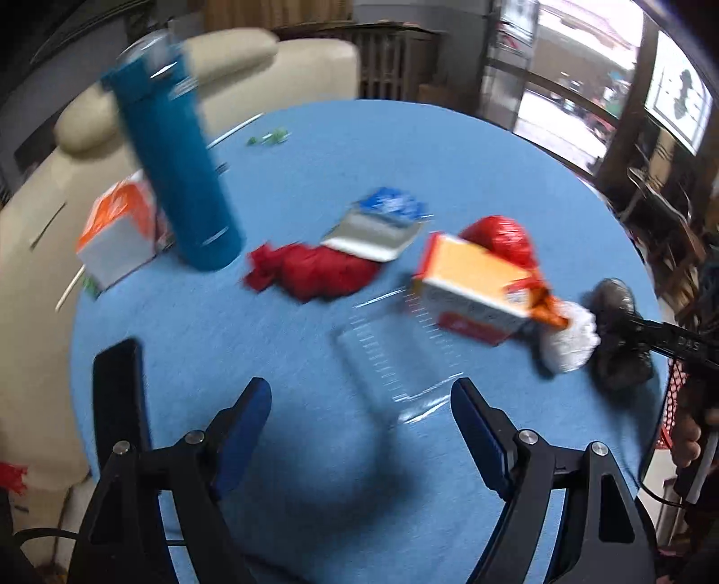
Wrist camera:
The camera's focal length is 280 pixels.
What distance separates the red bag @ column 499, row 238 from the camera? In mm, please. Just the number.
184

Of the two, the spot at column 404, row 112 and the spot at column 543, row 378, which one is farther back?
spot at column 404, row 112

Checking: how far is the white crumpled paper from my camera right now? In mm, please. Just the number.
161

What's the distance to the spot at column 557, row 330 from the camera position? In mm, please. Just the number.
167

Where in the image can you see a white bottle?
Not in frame.

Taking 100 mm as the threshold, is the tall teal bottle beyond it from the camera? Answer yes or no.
Yes.

